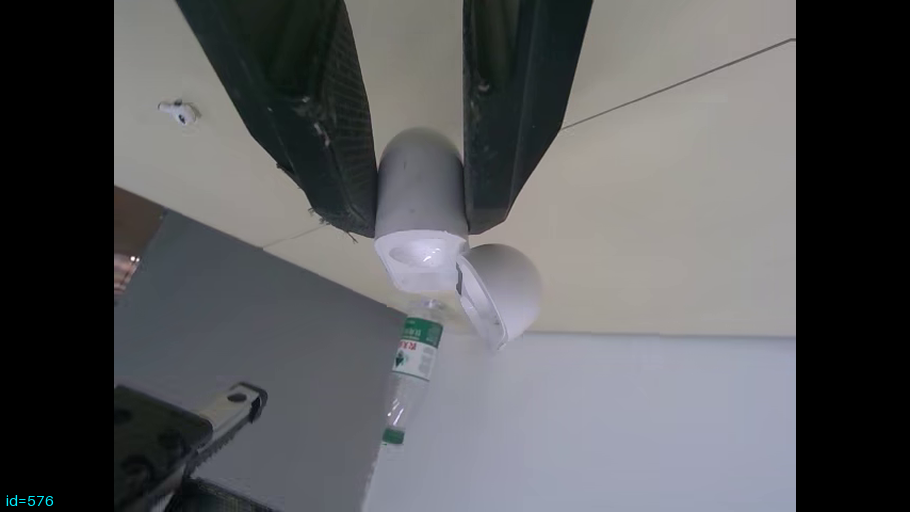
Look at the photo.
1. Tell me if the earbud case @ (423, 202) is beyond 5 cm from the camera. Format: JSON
{"estimate": true}
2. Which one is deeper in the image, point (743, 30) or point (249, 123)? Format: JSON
{"estimate": "point (743, 30)"}
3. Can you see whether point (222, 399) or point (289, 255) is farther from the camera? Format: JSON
{"estimate": "point (289, 255)"}
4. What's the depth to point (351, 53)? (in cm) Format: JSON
{"estimate_cm": 7}
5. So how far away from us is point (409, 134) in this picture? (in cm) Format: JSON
{"estimate_cm": 9}
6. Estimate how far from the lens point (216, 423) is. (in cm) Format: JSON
{"estimate_cm": 12}
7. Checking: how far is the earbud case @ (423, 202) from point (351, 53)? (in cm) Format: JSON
{"estimate_cm": 3}
